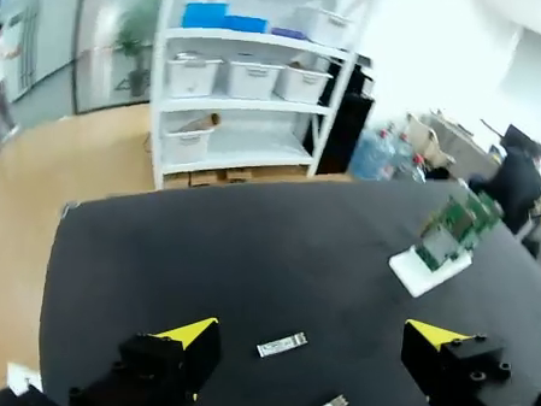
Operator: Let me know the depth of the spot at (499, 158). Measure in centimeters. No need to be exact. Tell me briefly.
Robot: Along the camera's viewing axis, the spot at (499, 158) is 179 centimeters out.
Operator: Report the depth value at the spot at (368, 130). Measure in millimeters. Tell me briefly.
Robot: The distance between the lens and the spot at (368, 130) is 2046 millimeters.
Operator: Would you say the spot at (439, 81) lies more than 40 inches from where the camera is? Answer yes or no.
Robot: yes
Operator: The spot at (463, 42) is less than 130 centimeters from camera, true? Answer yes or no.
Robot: no
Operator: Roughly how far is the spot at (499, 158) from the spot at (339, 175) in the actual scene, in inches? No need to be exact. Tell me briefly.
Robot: The spot at (339, 175) lies at a distance from the spot at (499, 158) of about 70 inches.
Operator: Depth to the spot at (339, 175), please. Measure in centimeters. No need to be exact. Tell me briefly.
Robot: The range from the camera to the spot at (339, 175) is 211 centimeters.
